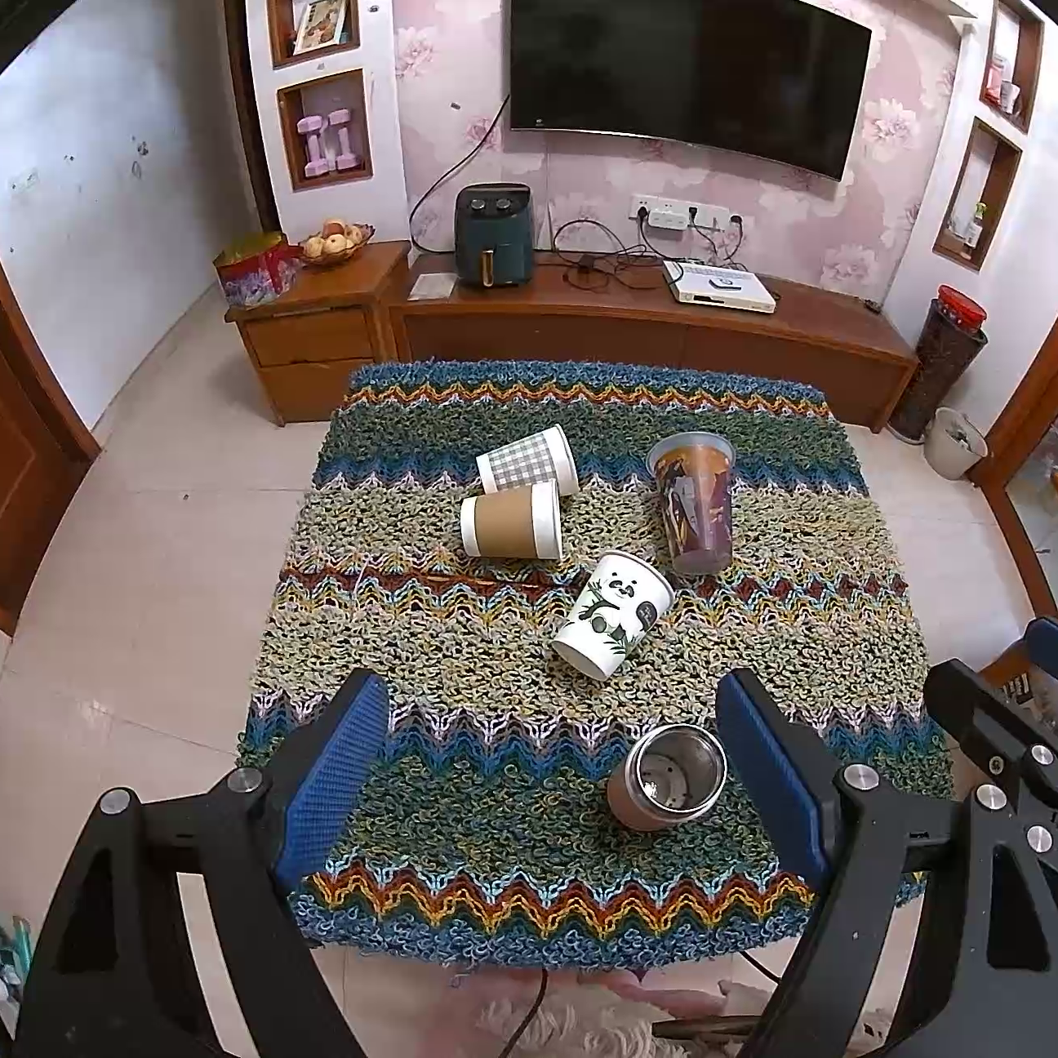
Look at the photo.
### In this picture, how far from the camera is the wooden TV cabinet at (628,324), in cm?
131.1 centimeters

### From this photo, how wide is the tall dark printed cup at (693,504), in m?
0.064 meters

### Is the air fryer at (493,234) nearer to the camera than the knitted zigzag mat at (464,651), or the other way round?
the knitted zigzag mat

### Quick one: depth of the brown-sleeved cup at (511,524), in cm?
41.0 centimeters

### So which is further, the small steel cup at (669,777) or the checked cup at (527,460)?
the checked cup

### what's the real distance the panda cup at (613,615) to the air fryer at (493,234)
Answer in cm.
120.7 centimeters

